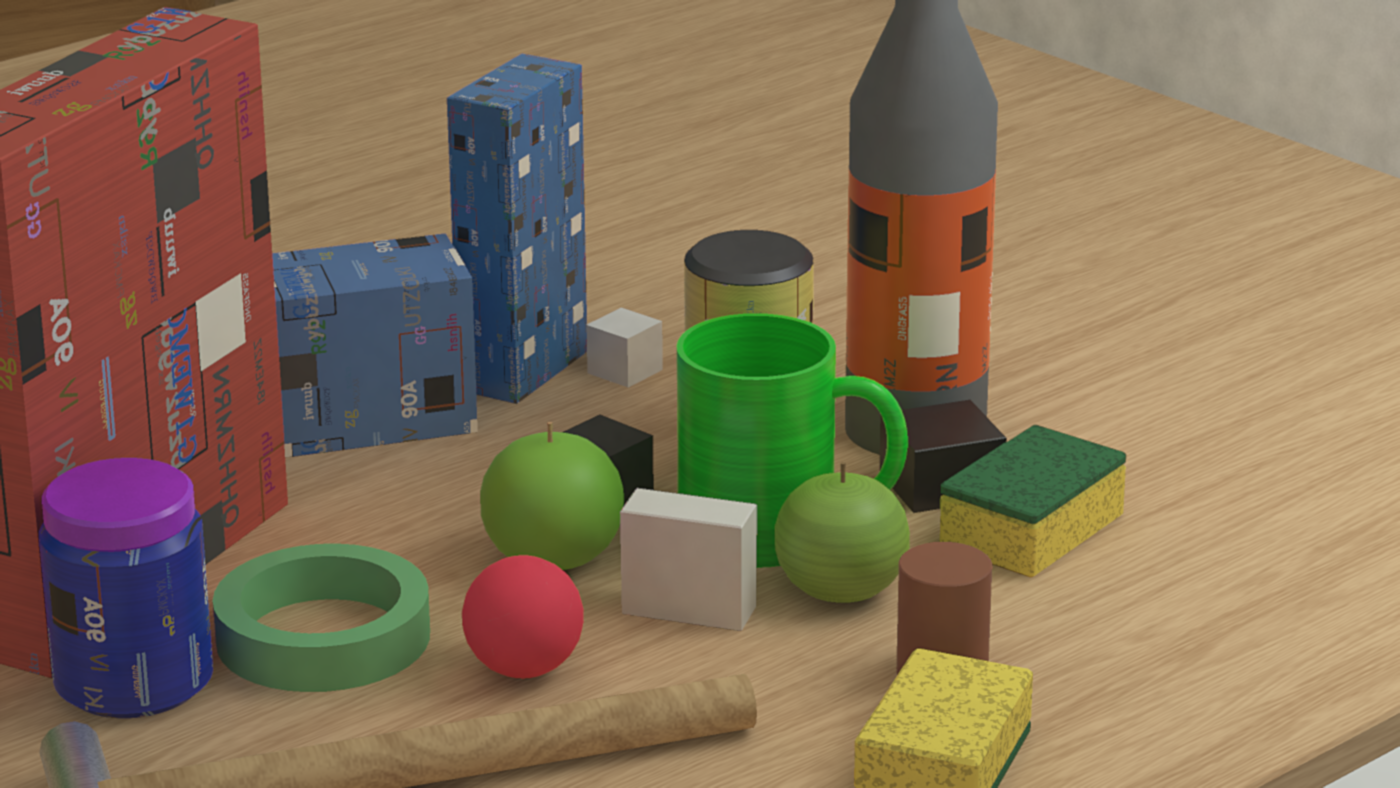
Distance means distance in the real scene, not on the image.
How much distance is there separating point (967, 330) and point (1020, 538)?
5.75 inches

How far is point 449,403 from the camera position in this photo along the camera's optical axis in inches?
71.84

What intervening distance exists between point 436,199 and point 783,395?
532mm

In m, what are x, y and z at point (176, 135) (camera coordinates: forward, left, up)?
(1.607, 0.245, 0.121)

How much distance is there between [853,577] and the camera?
1.636 metres

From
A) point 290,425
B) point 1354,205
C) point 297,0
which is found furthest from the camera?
point 297,0

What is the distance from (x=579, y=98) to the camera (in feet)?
6.105

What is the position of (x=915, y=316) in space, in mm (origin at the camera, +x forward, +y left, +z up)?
(1770, -111, 40)

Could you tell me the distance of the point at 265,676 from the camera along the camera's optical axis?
1.594 m

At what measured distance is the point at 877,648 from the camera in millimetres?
1626

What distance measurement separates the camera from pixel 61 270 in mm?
1547

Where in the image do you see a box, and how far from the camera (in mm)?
(688, 559), 1632 mm

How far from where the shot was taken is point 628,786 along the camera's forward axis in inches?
59.69

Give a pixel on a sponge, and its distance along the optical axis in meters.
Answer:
[1034,498], 1.686 meters

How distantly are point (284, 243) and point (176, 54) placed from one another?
18.44 inches

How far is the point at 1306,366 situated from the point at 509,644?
0.557 m

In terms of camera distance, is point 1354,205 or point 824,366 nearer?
point 824,366

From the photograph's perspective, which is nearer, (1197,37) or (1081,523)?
(1081,523)

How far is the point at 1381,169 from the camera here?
2.170 meters
